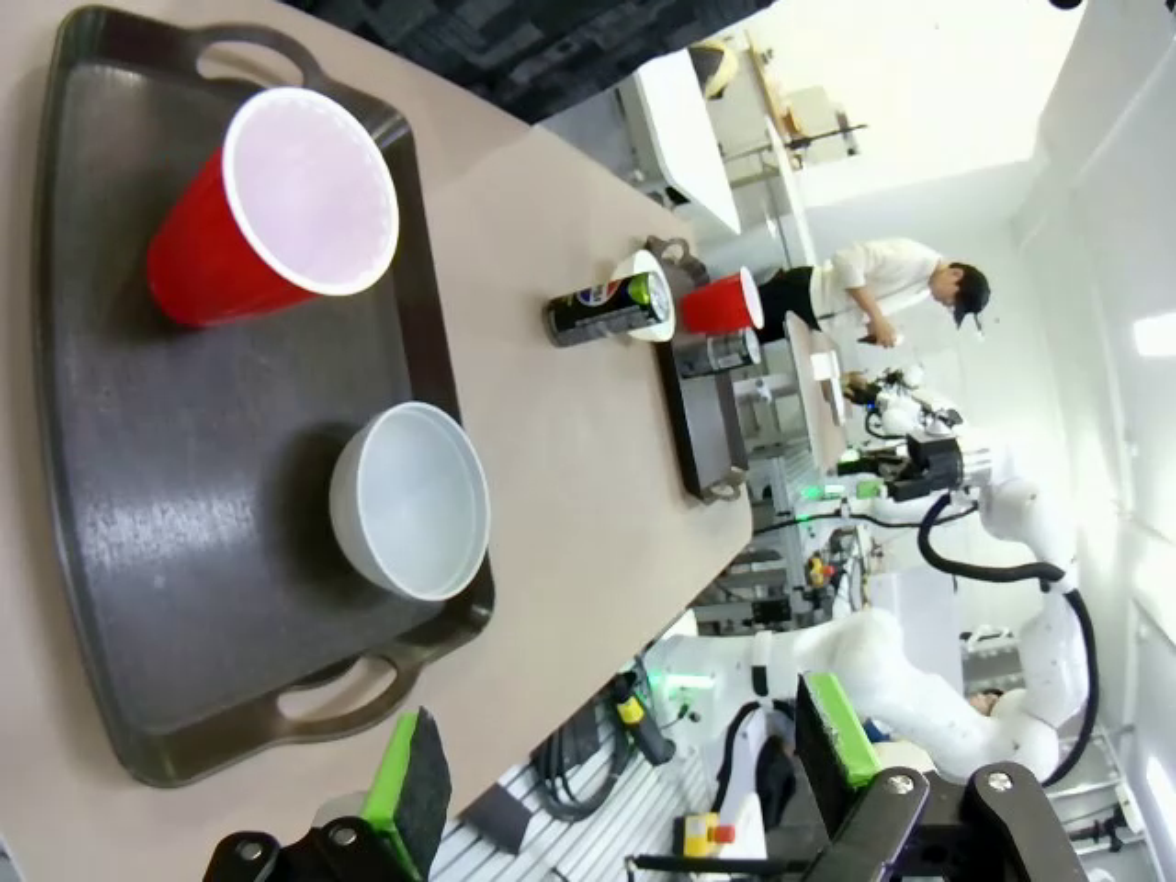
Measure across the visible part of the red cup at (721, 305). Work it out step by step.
Actual span ~ 8.1 cm
Endpoints: (715, 281), (728, 333)
Apparent span = sqrt((728 - 715)**2 + (333 - 281)**2) = 54 px
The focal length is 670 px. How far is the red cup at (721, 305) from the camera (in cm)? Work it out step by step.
Depth = focal length * actual span / apparent span = 670 * 8.1 / 54 = 100.5 cm
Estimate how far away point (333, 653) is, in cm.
37.4
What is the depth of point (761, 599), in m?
2.953
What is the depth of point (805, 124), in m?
4.564
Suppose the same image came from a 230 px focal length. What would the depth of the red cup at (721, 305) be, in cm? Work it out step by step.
Depth = focal length * actual span / apparent span = 230 * 8.1 / 54 = 34.5 cm
